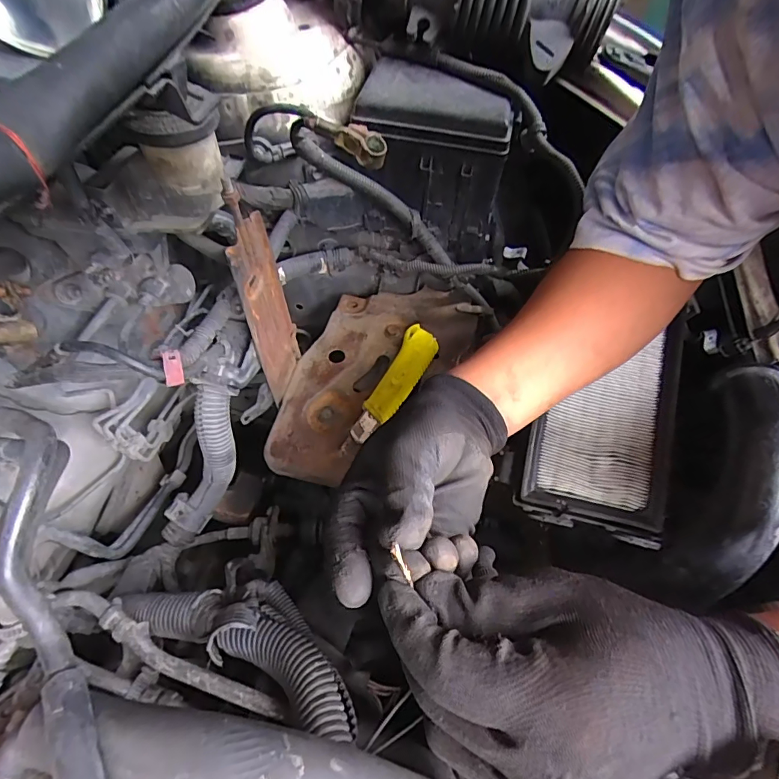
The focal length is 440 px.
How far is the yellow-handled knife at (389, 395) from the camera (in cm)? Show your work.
Edges: (419, 324), (345, 451)
Actual span across the view ~ 14.7 cm
Apparent span = sqrt((419 - 345)**2 + (451 - 324)**2) = 147 px
Depth = focal length * actual span / apparent span = 440 * 14.7 / 147 = 44.0 cm
